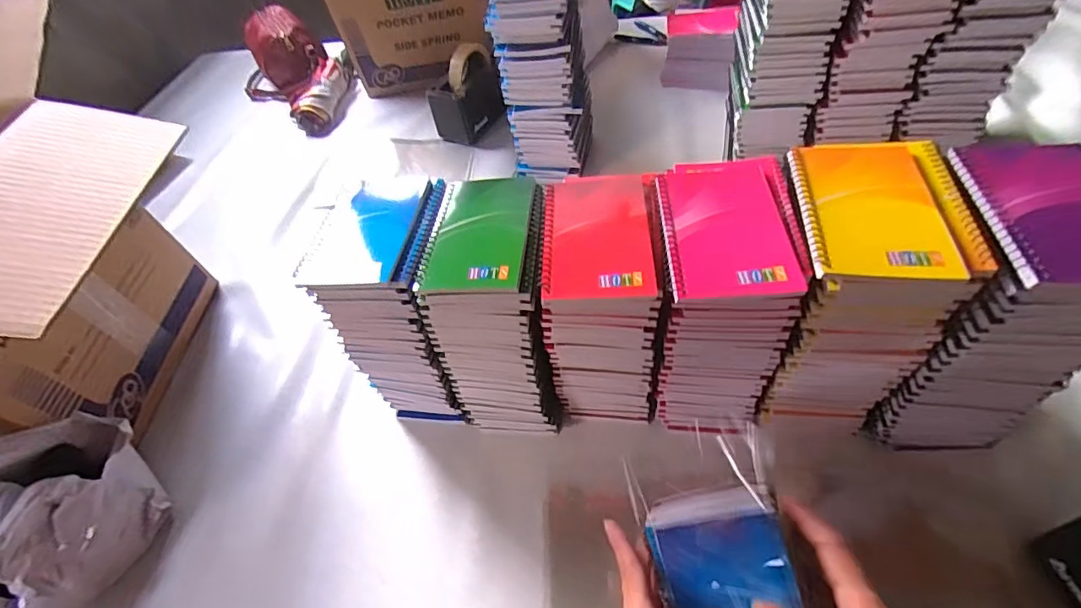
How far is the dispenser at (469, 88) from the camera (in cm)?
87.9
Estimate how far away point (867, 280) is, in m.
0.382
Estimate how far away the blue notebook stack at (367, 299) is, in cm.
52.0
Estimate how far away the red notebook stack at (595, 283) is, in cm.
48.6
